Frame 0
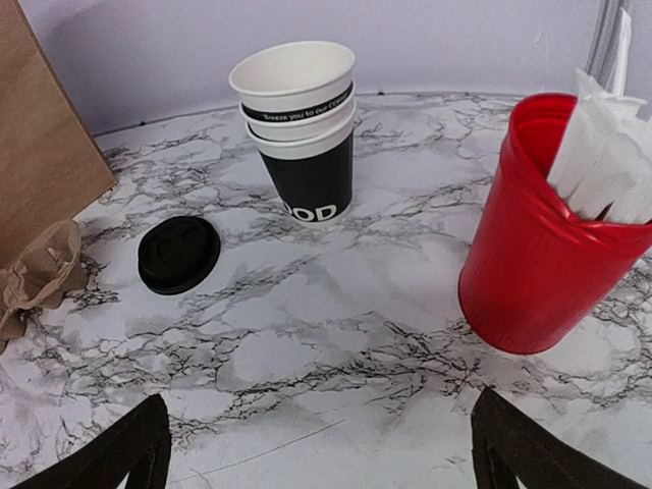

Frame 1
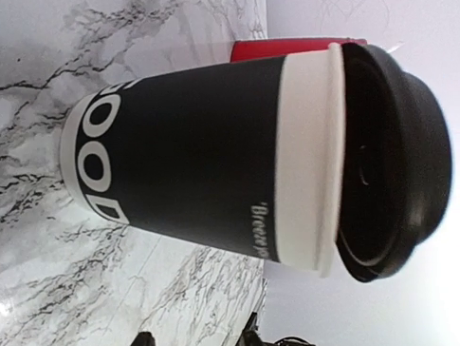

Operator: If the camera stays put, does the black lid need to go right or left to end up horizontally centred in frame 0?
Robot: right
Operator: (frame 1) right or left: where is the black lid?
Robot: right
